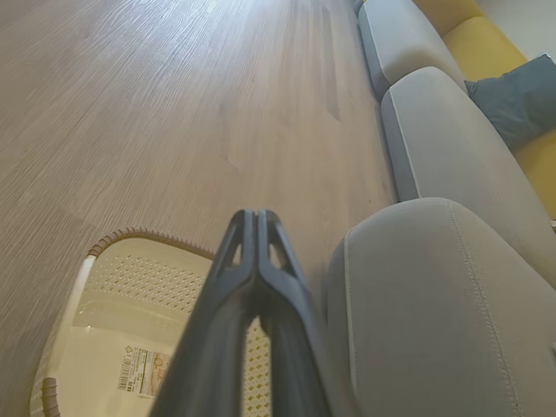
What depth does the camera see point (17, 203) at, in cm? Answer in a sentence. The estimated depth of point (17, 203) from the camera is 48.8 centimetres.
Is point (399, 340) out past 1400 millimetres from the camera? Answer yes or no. No
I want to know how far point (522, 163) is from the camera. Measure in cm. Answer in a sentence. From the viewpoint of this photo, point (522, 163) is 166.0 centimetres away.
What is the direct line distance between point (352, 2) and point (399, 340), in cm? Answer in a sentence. From point (352, 2) to point (399, 340) it is 280.0 centimetres.
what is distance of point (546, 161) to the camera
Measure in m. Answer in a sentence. The depth of point (546, 161) is 1.593 metres.
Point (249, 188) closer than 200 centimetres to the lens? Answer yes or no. Yes
